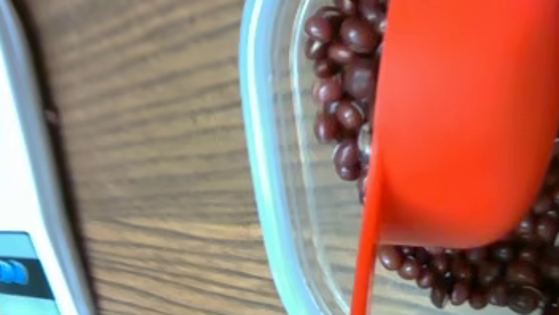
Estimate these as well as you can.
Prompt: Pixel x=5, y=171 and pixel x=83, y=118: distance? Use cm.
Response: 4.5 centimetres

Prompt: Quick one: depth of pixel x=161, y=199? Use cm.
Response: 24.9 centimetres

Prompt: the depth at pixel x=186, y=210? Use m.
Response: 0.240 metres

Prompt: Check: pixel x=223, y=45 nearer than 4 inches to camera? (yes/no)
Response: No

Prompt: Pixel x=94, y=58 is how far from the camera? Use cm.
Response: 25.7 centimetres

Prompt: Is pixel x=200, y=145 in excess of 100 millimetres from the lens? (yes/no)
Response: Yes

